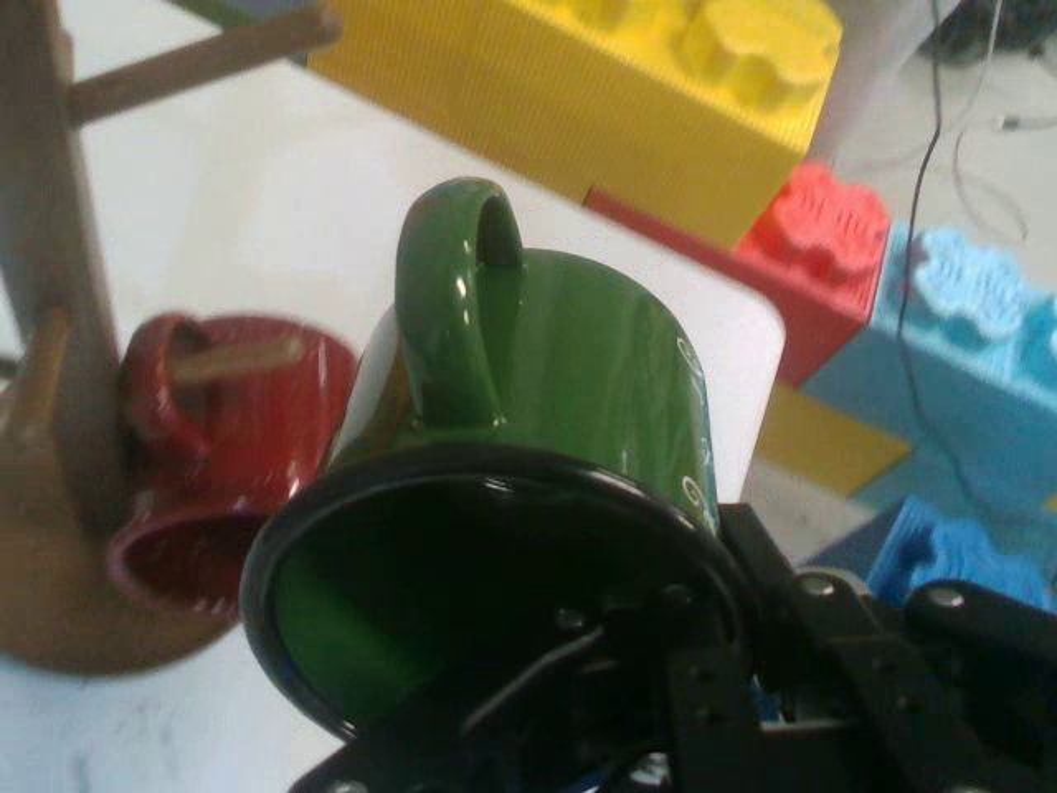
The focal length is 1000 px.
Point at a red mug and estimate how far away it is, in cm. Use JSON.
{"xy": [233, 445], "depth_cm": 32.9}
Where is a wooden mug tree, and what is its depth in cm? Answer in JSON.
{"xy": [68, 620], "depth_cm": 39.5}
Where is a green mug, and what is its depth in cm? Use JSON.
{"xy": [567, 412], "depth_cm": 14.7}
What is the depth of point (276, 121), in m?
0.56
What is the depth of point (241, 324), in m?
0.39
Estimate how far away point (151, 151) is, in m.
0.53
